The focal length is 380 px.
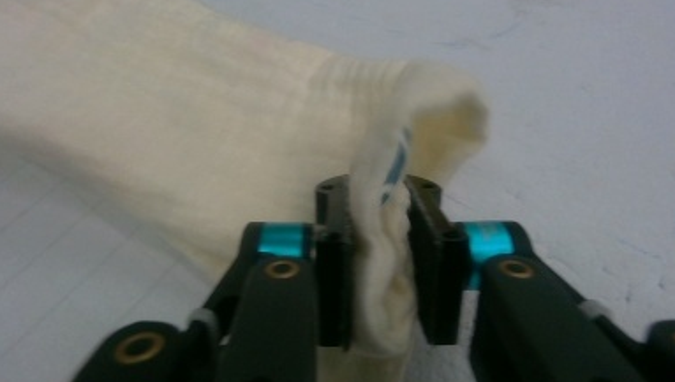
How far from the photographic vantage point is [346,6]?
0.179 metres

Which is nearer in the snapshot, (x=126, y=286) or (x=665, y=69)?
(x=126, y=286)

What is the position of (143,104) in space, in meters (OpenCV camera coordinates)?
(-0.067, -0.030, 0.130)

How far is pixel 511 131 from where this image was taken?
0.433 feet

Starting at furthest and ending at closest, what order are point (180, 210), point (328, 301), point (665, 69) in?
point (665, 69)
point (180, 210)
point (328, 301)

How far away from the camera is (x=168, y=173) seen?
11.0 cm

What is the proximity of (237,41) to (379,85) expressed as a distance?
0.061m

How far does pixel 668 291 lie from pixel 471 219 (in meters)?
0.052

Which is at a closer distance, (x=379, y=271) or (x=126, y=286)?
(x=379, y=271)

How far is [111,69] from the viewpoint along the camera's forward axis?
143 millimetres

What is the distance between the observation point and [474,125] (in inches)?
4.56

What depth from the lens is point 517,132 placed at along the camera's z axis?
0.131 m

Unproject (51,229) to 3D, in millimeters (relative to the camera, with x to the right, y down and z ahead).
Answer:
(-93, 13, 123)

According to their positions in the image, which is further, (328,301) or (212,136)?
(212,136)

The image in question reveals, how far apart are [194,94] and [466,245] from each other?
0.105 m

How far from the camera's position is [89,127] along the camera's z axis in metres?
0.123

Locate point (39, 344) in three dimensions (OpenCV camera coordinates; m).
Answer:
(-0.082, 0.042, 0.104)

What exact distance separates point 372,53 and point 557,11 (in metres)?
0.083

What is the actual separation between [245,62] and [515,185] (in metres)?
0.101

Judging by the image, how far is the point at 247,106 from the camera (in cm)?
12.7

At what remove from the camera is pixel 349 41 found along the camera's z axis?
0.538 feet

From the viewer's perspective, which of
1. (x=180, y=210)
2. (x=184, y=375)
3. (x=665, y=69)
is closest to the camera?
(x=184, y=375)

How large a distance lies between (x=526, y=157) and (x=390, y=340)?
8.1 cm
